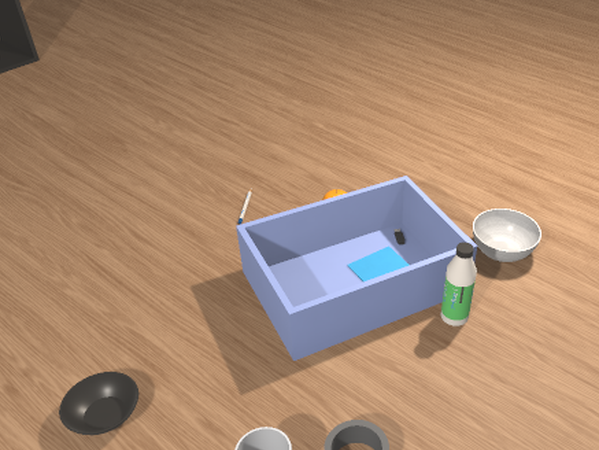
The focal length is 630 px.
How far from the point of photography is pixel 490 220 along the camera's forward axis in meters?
1.342

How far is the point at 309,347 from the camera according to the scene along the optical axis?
3.673ft

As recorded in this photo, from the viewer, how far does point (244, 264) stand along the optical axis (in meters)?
1.273

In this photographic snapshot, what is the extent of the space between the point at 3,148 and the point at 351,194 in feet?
3.115

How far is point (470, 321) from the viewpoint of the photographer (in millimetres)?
1167

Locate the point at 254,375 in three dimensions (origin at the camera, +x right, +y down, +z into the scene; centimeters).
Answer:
(-7.6, 26.0, 110.6)

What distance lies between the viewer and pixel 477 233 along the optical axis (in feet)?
4.340

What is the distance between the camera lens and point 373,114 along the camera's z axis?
179.6 centimetres

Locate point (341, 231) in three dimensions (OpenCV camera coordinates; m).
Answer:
(0.091, 0.013, 1.343)

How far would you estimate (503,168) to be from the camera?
1.562 m

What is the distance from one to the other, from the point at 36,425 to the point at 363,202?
709 mm

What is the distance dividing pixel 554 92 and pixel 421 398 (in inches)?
48.15

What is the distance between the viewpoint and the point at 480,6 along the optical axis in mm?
2430

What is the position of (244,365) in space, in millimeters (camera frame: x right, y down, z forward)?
(-94, 246, 1124)

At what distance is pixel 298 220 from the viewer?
1276 millimetres
